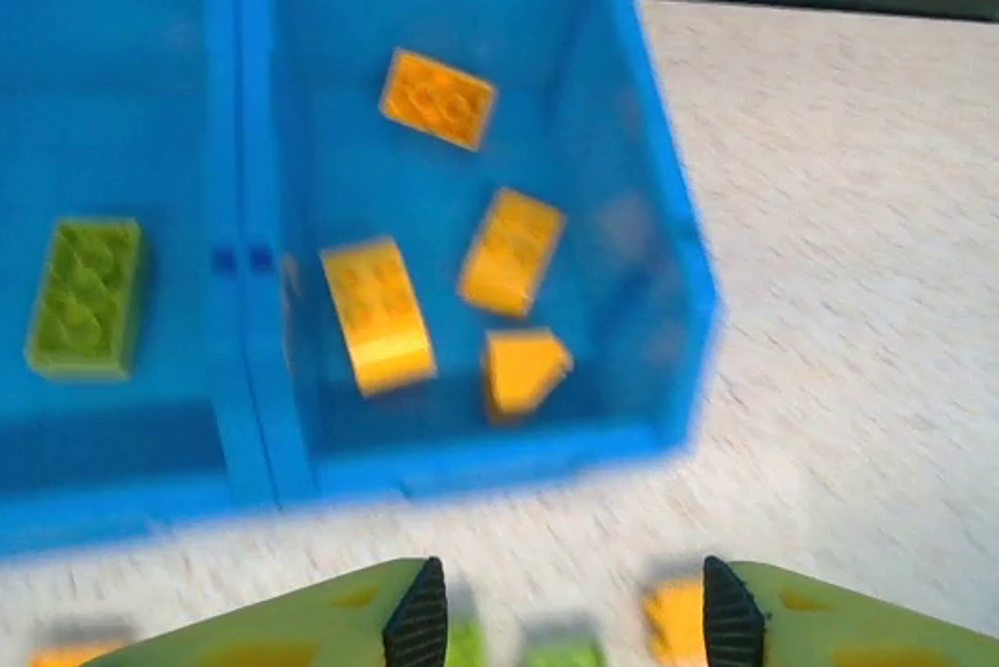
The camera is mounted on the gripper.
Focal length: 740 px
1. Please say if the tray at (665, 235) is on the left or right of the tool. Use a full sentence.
Relative to the gripper, the tray at (665, 235) is on the right.
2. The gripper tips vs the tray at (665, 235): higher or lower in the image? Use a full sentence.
In the image, the gripper tips appear lower than the tray at (665, 235).
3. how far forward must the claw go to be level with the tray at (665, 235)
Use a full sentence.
To be level with the tray at (665, 235), the gripper must still advance 184 millimetres.
